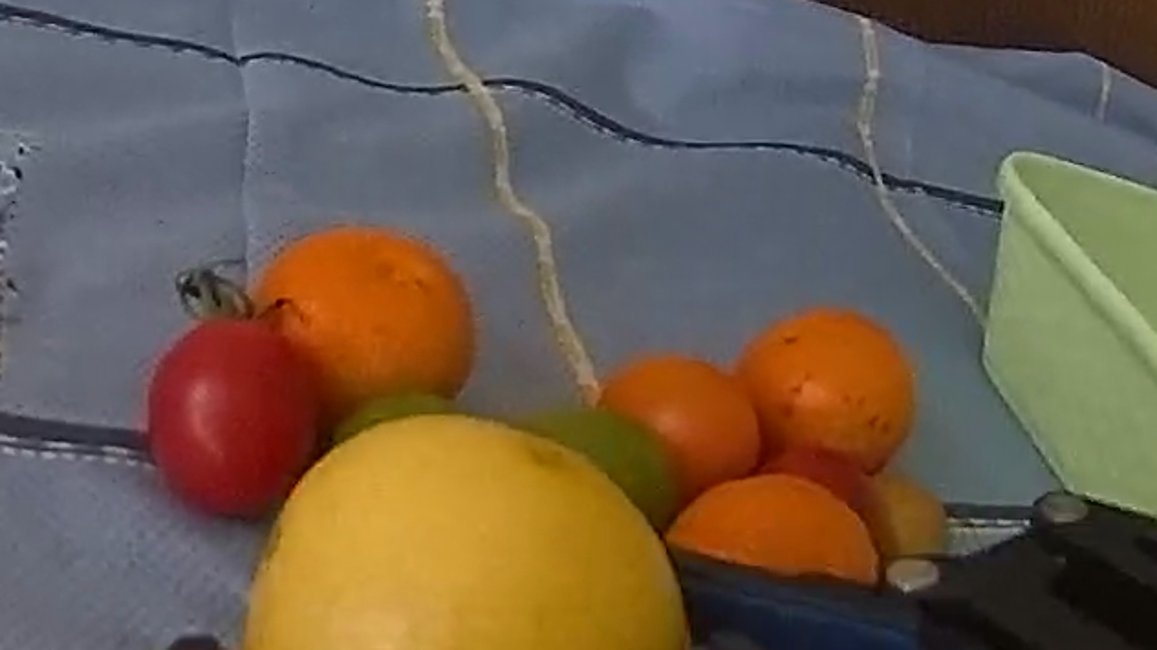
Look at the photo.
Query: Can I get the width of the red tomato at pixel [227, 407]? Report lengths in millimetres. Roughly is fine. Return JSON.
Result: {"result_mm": 27}
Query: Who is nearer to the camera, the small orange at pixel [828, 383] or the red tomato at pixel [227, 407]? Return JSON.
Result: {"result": "red tomato"}
